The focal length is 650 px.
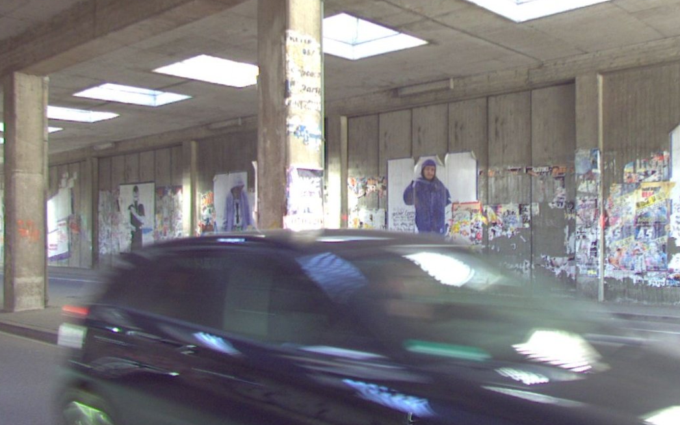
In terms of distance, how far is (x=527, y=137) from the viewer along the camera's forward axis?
14.0 meters

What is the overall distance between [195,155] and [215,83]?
24.4 ft

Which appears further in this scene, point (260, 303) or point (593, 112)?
point (593, 112)

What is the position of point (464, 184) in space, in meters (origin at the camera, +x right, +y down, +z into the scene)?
(2.94, -0.64, 15.03)

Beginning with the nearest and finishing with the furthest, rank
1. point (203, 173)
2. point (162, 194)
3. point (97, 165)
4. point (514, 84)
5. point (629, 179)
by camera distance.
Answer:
point (629, 179)
point (514, 84)
point (203, 173)
point (162, 194)
point (97, 165)

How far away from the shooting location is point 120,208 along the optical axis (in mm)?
26167

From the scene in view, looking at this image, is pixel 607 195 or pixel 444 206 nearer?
pixel 607 195

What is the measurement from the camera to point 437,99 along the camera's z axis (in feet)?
50.2

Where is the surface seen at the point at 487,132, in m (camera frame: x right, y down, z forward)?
(3.39, -1.77, 14.65)

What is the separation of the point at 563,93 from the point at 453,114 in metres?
2.79

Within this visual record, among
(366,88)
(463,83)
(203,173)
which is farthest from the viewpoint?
(203,173)

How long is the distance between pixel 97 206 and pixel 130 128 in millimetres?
6817

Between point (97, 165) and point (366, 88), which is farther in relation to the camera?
point (97, 165)

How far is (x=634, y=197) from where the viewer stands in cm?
1227

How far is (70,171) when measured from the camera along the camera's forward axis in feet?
95.8

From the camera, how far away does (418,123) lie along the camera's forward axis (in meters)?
16.0

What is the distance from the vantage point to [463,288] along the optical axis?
3593 mm

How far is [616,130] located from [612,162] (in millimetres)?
625

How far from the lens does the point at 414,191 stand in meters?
16.1

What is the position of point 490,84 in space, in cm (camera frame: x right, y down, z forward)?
(337, -277, 1428)

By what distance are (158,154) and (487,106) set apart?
13899 millimetres

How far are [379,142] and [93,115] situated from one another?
9.83 m

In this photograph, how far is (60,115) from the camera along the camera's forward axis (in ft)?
67.2
